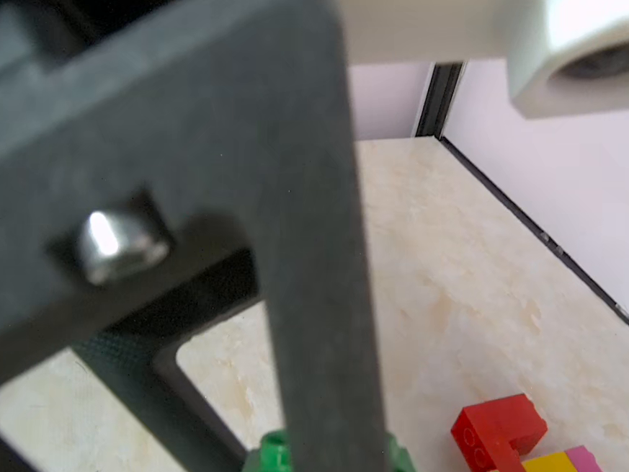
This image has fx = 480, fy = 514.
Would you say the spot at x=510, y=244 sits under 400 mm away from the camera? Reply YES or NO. NO
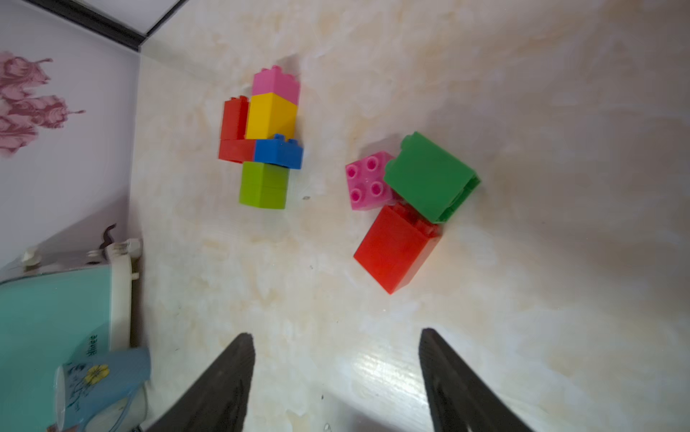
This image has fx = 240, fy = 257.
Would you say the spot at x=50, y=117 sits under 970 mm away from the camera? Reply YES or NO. YES
